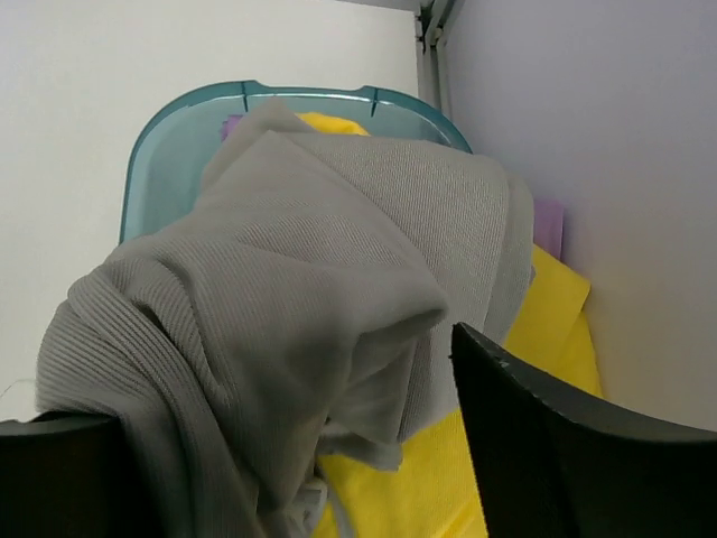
Q1. Can you tell me whether point (325, 107) or point (273, 291) is closer to the camera?
A1. Point (273, 291)

Q2. Quick one: point (174, 127) or point (626, 341), which is farther out from the camera?
A2. Point (174, 127)

Q3. When you look at this photo, can you tell me which of the two, point (615, 103) or point (400, 308), is positioned farther away from the camera that took it?
A3. Point (615, 103)

Q4. Work out how far point (407, 110) is from the camera's viewpoint. Round it.
A4. Roughly 34 cm

